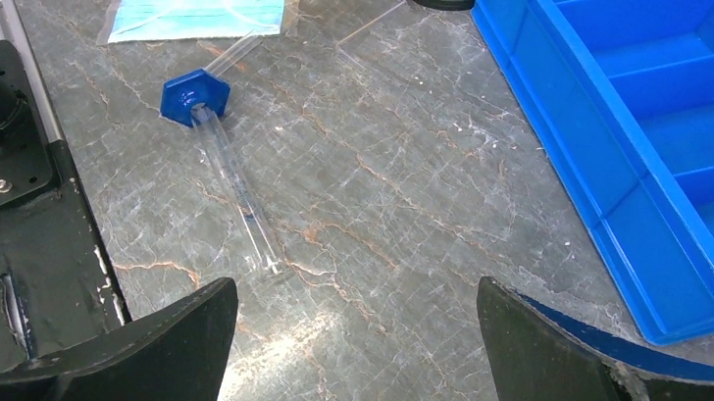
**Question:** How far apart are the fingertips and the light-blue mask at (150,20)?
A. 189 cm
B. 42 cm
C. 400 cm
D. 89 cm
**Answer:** B

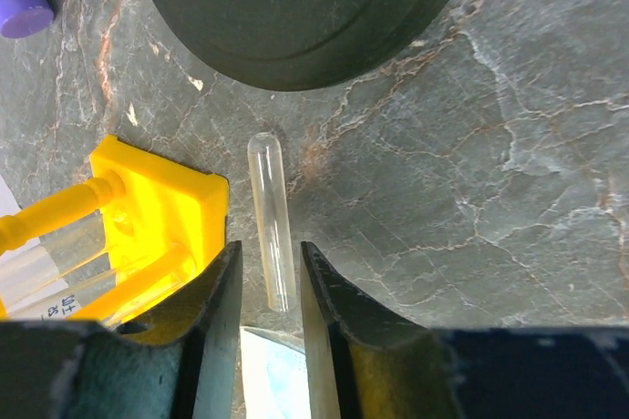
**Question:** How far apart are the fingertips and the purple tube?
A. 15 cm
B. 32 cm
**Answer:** A

